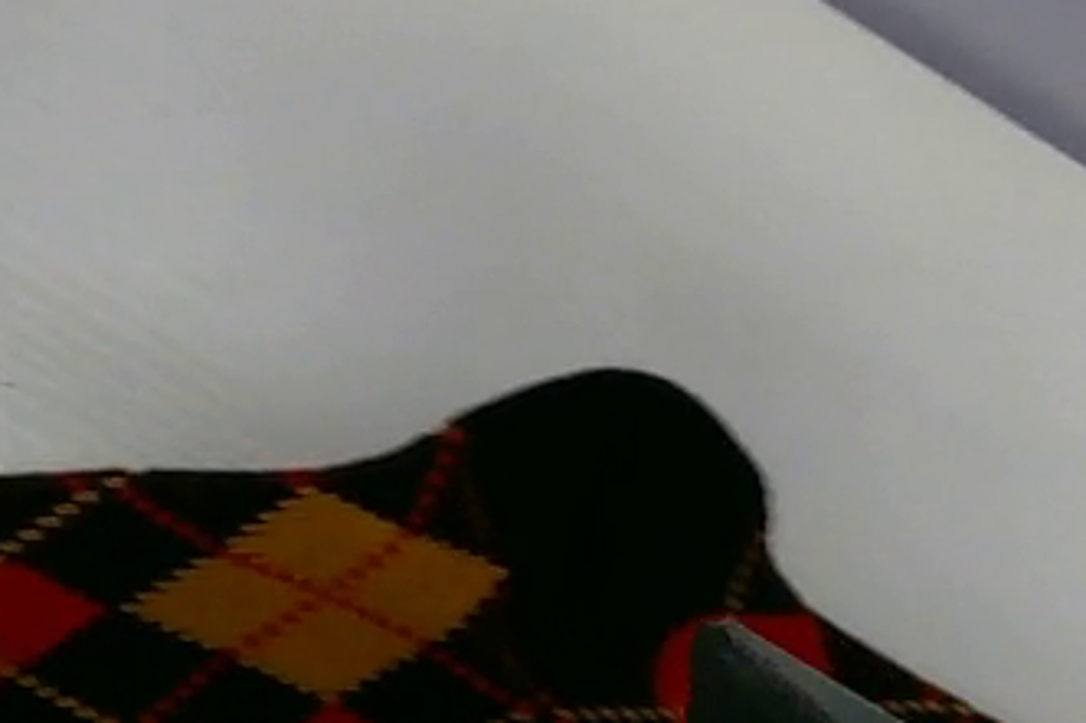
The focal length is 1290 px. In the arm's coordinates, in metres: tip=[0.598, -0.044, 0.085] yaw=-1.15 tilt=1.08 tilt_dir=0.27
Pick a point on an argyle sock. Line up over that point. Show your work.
Argyle sock: pixel (361, 698)
Where the gripper would land: (239, 663)
Offset right in the picture ≈ 0.020 m
Offset up in the picture ≈ -0.005 m
Picture right, in the arm's axes = (cos(yaw), sin(yaw)) = (cos(-1.15), sin(-1.15)) = (0.408, -0.913)
Picture up, in the arm's axes = (-sin(yaw), cos(yaw)) = (0.913, 0.408)
Move = offset right · picture right + offset up · picture up = 0.020 · (0.408, -0.913) + (-0.005) · (0.913, 0.408) = (0.004, -0.020) m
Goal = tip + move = (0.598, -0.044) + (0.004, -0.020) = (0.602, -0.064) m
Distance to move = √(0.004² + (-0.020)²) = 0.02040 m
Lined up to begin with (within 0.02 m)? 0.02040 ≥ 0.02, so no
